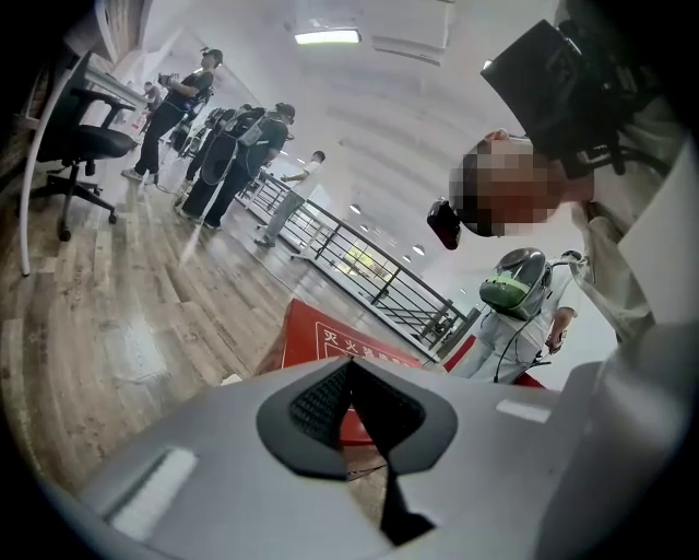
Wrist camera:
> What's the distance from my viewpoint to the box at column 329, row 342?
0.215 meters
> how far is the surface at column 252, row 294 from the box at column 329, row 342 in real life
1.119 meters
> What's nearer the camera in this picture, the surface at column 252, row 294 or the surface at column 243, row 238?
the surface at column 252, row 294
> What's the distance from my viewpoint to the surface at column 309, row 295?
1.830 meters
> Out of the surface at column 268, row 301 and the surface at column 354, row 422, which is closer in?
the surface at column 354, row 422
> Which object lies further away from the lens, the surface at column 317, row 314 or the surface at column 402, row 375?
the surface at column 317, row 314
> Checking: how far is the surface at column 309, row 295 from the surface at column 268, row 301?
0.673 meters
